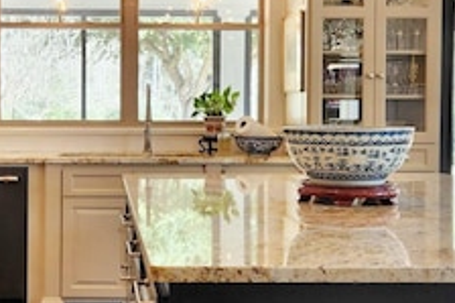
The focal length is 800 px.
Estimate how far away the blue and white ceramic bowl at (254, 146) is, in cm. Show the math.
Opposite edges: (233, 139), (282, 141)
Real size ≈ 20.1 cm
Size in the image = √((282 - 233)² + (141 - 139)²) = 49 px
Distance from the camera = focal length × real size / size in the image = 800 × 20.1 / 49 = 328.2 cm
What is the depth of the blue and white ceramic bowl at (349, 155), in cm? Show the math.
Opposite edges: (284, 144), (412, 145)
Real size ≈ 33.5 cm
Size in the image = √((412 - 284)² + (145 - 144)²) = 128 px
Distance from the camera = focal length × real size / size in the image = 800 × 33.5 / 128 = 209.4 cm
